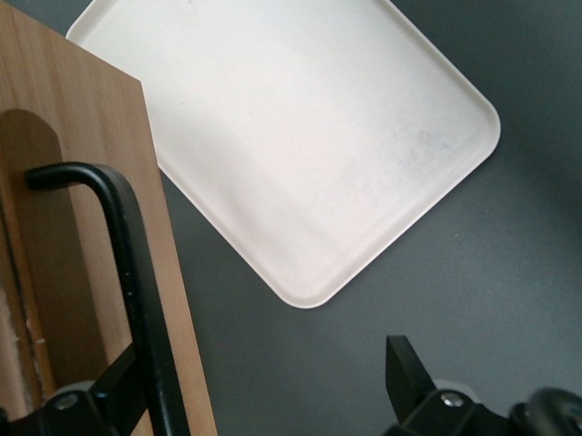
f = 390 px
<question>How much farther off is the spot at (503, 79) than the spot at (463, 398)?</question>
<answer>My estimate is 25.9 cm.</answer>
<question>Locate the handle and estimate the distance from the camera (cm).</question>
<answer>(132, 271), 12.7 cm</answer>
